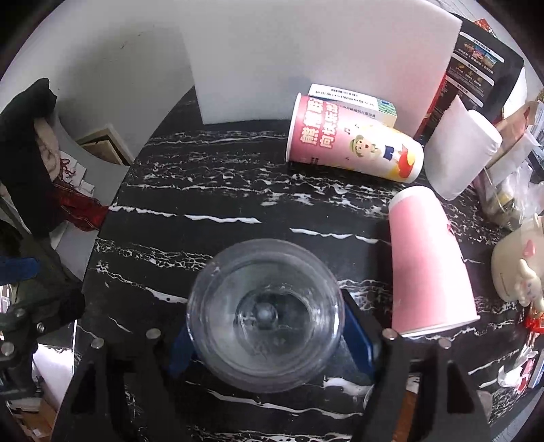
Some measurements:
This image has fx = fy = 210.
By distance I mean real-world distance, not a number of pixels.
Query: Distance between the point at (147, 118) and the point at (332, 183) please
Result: 0.659m
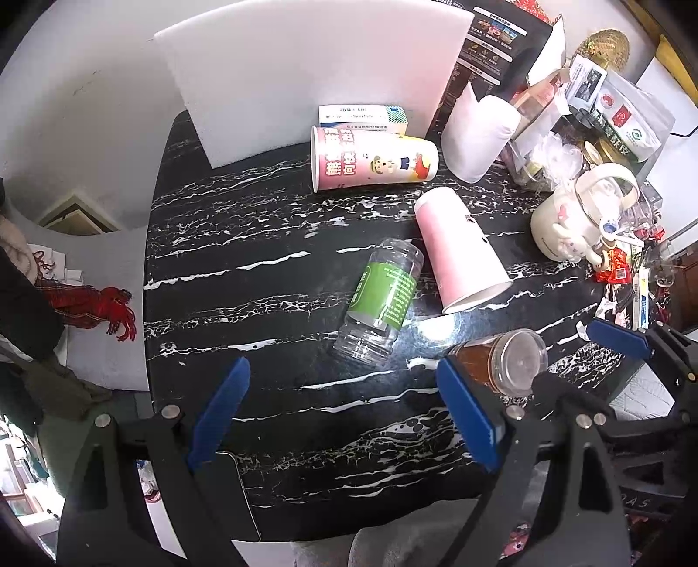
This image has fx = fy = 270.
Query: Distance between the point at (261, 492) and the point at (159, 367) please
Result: 0.206m
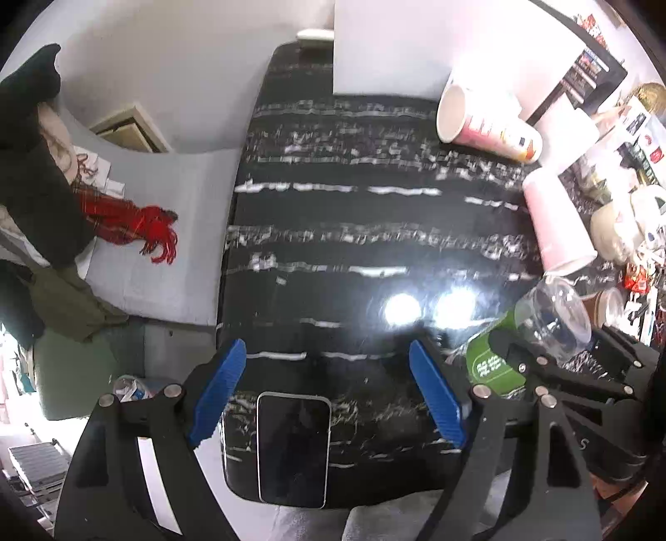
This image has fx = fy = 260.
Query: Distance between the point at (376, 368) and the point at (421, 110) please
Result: 0.370m
